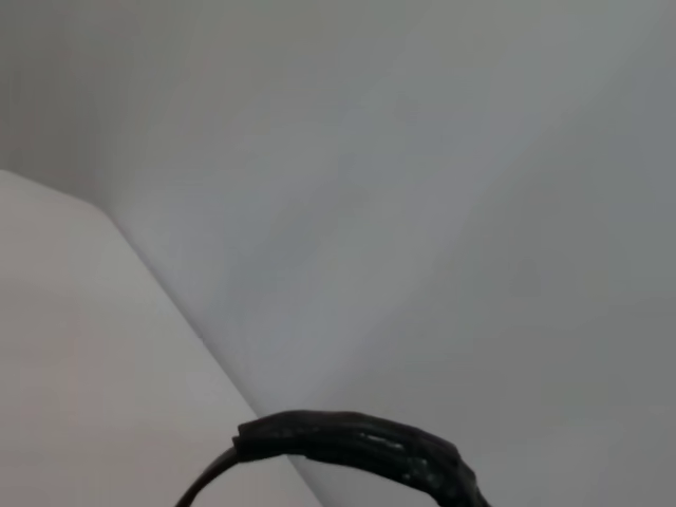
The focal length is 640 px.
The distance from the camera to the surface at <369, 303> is fifty-five centimetres.
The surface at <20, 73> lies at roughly eighty-seven centimetres from the camera.
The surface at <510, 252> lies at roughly forty-nine centimetres from the camera.
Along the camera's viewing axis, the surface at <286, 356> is fifty-nine centimetres out.
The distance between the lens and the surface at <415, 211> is fifty-five centimetres.
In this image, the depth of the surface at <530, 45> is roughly fifty-one centimetres.
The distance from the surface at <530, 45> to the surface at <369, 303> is twenty-five centimetres.
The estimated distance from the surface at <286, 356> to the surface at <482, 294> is twenty centimetres.
